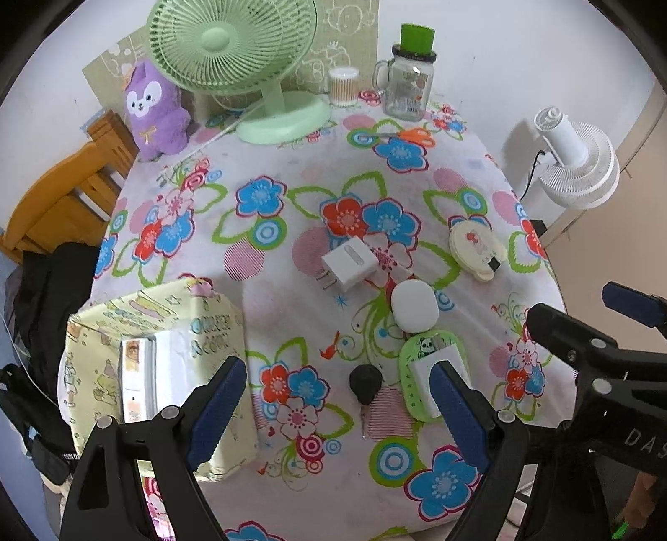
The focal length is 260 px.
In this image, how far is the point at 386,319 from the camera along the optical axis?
25.7 cm

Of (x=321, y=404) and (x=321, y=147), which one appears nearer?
(x=321, y=404)

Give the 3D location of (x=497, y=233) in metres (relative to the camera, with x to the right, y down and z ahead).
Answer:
(0.221, -0.054, 0.297)

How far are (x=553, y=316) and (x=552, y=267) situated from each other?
1.46m

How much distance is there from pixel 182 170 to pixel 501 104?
0.78 m

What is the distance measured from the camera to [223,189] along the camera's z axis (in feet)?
1.14

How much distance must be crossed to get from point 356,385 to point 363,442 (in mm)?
59

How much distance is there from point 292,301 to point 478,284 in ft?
0.71

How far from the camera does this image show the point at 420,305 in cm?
24.6

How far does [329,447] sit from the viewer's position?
8.08 inches

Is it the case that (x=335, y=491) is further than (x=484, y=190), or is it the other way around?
(x=484, y=190)

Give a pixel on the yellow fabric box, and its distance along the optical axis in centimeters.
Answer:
(216, 328), 18.8 centimeters

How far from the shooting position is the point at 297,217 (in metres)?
0.32

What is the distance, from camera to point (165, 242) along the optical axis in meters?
0.31

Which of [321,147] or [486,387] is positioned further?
[321,147]

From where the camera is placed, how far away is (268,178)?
0.35 meters

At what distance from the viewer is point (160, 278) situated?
290 millimetres

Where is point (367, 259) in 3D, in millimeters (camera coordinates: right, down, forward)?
(34, -11, 260)
